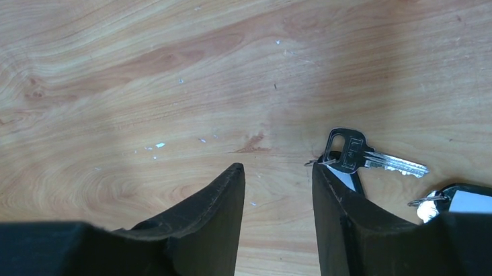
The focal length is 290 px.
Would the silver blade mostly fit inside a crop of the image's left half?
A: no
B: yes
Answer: A
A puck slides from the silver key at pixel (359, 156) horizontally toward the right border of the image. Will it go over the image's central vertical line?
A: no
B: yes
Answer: A
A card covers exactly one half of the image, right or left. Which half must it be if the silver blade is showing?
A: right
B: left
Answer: B
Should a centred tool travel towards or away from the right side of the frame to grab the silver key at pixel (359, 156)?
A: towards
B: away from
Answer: A
